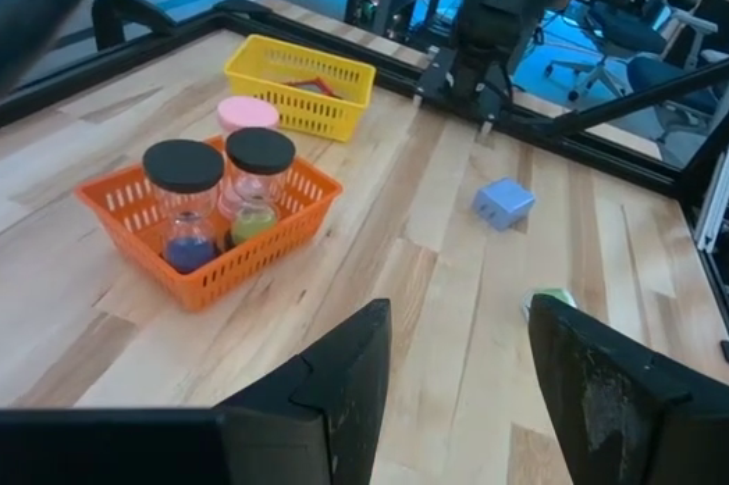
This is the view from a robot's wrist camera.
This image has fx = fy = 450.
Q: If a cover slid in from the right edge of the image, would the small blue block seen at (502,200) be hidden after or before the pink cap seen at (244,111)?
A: Before
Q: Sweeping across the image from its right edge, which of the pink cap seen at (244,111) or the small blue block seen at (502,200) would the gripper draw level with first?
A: The small blue block
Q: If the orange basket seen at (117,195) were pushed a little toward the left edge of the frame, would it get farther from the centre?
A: Yes
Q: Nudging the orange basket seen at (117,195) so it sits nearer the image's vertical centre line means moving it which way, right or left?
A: Right
